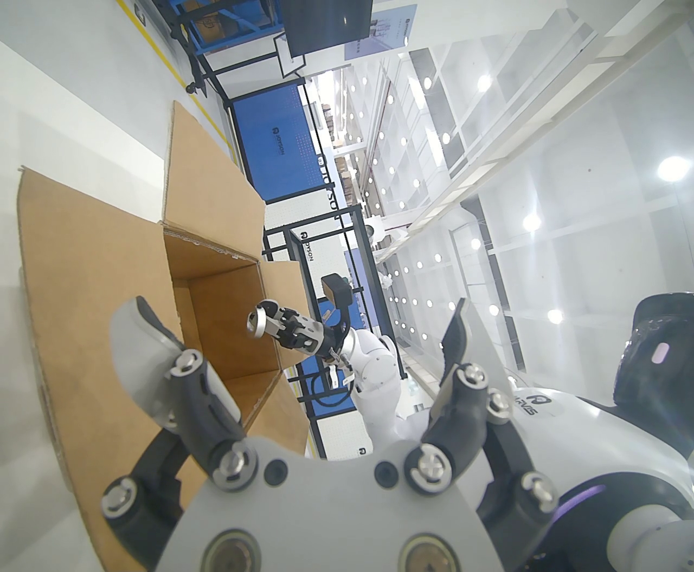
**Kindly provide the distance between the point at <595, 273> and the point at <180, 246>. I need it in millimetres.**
About 5136 millimetres, straight-line.

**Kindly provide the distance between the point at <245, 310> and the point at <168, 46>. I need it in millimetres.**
About 2927 millimetres, straight-line.

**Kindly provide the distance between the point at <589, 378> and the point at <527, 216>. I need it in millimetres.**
About 2749 millimetres, straight-line.

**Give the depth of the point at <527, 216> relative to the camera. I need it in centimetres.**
It's about 417.3 centimetres away.

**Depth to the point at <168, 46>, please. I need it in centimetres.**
Maybe 206.4 centimetres.

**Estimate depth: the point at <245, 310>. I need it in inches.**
It's roughly 20.7 inches from the lens.

